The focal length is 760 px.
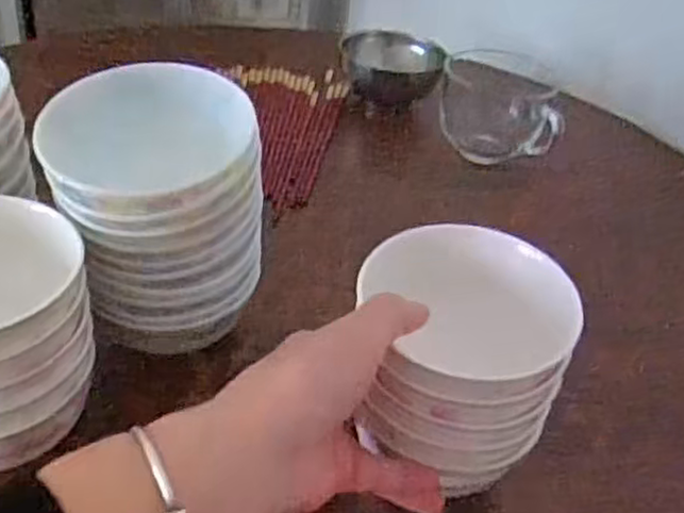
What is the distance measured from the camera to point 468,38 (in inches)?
53.88

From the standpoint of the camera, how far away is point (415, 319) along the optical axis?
0.354 metres

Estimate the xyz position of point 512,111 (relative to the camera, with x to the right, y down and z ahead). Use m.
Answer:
(0.165, -0.141, 0.743)

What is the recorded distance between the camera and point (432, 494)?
38.0cm

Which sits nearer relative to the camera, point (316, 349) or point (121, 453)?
point (121, 453)

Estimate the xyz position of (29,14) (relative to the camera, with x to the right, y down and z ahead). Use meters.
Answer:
(-0.634, -0.491, 1.529)

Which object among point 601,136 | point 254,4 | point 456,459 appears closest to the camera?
point 456,459

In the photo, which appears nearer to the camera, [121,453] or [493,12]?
[121,453]

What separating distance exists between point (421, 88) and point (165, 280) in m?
0.430

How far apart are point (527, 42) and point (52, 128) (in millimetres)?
990

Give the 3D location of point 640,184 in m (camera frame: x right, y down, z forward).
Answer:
(0.297, -0.071, 0.766)

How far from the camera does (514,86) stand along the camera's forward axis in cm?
74.2

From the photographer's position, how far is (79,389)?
393 mm

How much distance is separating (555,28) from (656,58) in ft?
0.718

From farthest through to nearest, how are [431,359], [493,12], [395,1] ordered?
[395,1], [493,12], [431,359]

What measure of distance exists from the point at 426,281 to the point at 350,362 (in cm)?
8.0

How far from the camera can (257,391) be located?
0.964 ft

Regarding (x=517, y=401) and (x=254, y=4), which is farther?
(x=254, y=4)

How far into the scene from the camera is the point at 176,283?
0.413 m

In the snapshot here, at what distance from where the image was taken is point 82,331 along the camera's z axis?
381 millimetres

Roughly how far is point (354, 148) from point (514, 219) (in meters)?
0.186

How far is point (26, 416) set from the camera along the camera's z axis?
0.364 meters

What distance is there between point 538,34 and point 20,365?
3.488 feet
